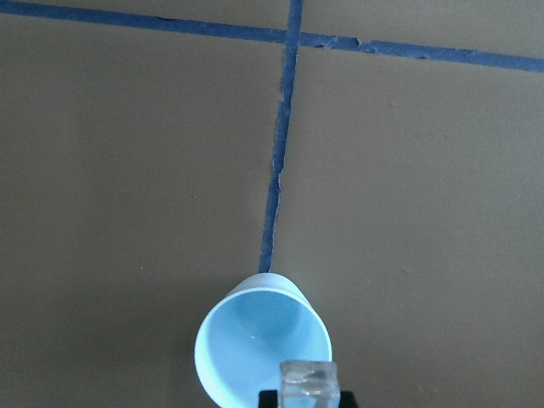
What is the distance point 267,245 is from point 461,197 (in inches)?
5.89

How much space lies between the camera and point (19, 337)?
0.308 m

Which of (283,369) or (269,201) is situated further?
(269,201)

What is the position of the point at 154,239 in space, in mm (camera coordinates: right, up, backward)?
(-91, -28, -302)

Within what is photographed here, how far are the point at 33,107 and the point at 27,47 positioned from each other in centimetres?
4.5

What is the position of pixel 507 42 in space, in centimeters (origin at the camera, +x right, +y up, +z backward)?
(17.2, 11.7, -28.7)

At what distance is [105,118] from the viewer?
29.7cm

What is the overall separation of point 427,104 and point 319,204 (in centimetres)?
10.9

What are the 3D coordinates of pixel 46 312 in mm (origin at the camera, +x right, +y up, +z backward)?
(-177, -86, -306)

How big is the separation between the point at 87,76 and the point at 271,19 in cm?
14.5

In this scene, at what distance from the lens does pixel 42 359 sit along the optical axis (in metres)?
0.308

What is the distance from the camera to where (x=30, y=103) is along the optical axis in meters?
0.298

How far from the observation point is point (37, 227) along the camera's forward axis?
30.3 cm

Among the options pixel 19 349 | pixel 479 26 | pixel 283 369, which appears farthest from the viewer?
pixel 19 349

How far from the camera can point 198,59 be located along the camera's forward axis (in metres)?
0.293

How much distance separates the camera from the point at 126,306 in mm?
305

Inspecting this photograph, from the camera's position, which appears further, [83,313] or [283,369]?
[83,313]

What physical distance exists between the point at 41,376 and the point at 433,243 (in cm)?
32.2

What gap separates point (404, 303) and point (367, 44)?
0.642 feet

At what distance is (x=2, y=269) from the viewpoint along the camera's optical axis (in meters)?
0.305

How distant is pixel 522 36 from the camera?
0.941 feet

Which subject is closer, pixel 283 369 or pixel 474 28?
pixel 283 369

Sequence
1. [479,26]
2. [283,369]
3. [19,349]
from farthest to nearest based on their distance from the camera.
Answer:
[19,349], [479,26], [283,369]
